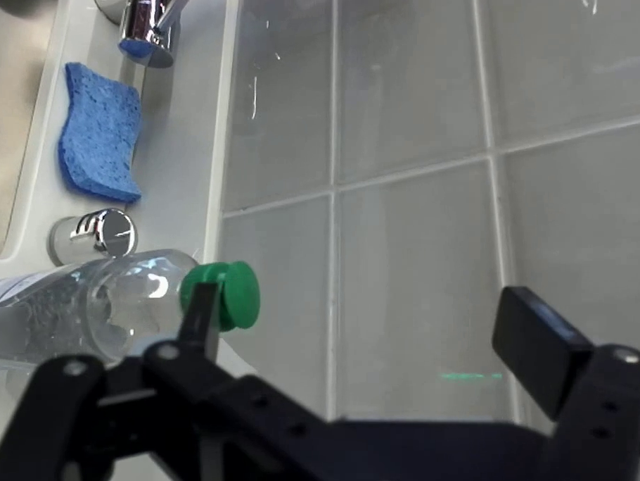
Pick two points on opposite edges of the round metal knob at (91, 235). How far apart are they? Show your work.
Real span ≈ 6.6 cm
Opposite edges: (48, 242), (135, 229)
Span in pixels = √((135 − 48)² + (242 − 229)²) = 88 px
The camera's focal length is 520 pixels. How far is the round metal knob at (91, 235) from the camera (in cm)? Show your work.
Distance from the camera = focal length × real span ÷ span in pixels = 520 × 6.6 ÷ 88 = 39.0 cm
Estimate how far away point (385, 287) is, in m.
0.315
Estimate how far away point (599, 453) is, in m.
0.078
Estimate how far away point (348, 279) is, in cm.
33.1
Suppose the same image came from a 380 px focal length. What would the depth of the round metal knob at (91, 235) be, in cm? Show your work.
Distance from the camera = focal length × real span ÷ span in pixels = 380 × 6.6 ÷ 88 = 28.5 cm
